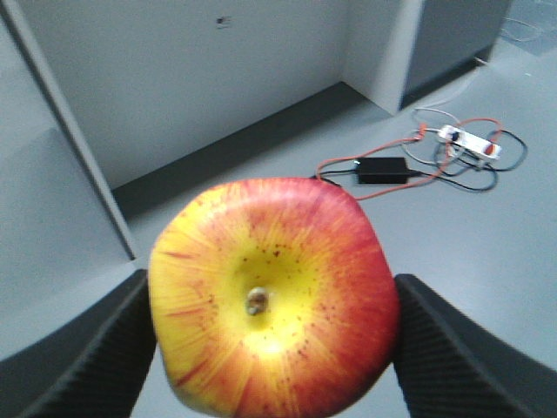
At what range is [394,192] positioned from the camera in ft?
4.89

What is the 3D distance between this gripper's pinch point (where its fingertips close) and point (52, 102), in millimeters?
878

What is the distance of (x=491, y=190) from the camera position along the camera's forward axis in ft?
4.91

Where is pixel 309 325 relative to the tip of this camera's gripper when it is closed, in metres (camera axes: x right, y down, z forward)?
(0.007, -0.001, -0.022)

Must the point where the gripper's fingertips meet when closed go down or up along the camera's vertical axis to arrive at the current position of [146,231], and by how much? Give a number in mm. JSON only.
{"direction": "down", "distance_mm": 82}

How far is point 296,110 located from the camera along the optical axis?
1.78 m

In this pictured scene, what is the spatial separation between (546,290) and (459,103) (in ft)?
2.85

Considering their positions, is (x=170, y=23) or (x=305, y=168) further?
(x=305, y=168)

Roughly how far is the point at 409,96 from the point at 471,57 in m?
0.38

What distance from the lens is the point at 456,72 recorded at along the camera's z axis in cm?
191.4

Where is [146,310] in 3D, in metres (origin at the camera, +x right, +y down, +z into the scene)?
(-0.034, 0.030, 0.113)

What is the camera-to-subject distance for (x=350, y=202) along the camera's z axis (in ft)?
0.37

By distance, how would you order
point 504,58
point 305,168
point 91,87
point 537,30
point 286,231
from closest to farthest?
point 286,231 → point 91,87 → point 305,168 → point 504,58 → point 537,30

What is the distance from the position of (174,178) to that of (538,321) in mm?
1211

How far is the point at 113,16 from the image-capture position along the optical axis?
1.14 meters

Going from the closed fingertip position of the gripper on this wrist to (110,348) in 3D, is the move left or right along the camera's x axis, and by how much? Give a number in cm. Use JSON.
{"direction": "left", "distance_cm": 3.5}

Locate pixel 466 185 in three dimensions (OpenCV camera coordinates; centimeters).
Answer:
(66.3, -4.0, 151.0)

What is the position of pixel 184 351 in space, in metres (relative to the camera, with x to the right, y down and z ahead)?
(-0.021, 0.035, 0.098)

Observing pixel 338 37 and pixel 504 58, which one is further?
pixel 504 58

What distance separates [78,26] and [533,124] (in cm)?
165.1

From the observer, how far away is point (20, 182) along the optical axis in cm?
138.2

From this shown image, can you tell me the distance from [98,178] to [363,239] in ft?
3.42

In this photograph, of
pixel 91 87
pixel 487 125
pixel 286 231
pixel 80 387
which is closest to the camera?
pixel 80 387

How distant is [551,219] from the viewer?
55.74 inches

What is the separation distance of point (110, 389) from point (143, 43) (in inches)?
50.71

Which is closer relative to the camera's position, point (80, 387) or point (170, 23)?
point (80, 387)

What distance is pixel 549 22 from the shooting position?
2.25m
